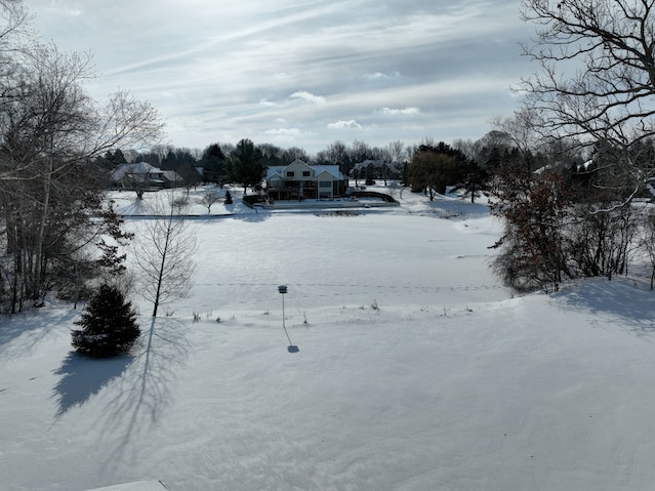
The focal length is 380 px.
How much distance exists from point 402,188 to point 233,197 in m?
29.6

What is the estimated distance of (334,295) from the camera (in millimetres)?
16250

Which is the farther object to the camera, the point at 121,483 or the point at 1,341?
the point at 1,341

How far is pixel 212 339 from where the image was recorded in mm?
9700

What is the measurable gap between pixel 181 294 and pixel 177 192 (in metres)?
60.3

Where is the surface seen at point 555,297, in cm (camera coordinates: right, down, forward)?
(701, 161, 1183)

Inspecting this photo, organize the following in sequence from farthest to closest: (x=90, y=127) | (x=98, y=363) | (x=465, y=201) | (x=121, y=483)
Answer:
(x=465, y=201) → (x=90, y=127) → (x=98, y=363) → (x=121, y=483)

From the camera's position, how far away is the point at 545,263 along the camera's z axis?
1529cm

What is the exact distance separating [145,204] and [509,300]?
51.9 metres

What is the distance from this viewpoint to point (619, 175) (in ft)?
30.4

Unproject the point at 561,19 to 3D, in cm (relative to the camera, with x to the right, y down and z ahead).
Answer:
(523, -505, 860)

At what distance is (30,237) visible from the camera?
1448 centimetres

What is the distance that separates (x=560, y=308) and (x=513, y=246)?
20.5 feet

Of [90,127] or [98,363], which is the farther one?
[90,127]

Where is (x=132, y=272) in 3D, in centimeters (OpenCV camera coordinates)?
(-905, 124, 1789)

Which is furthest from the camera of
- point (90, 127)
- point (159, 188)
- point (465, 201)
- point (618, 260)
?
point (159, 188)

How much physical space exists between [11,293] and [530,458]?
15.9 m

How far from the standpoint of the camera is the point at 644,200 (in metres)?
13.9

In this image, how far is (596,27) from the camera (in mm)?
8271

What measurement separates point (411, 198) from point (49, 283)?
54619 millimetres

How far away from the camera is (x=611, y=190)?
12.8 meters

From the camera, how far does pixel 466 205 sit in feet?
177

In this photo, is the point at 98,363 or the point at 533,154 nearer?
the point at 98,363
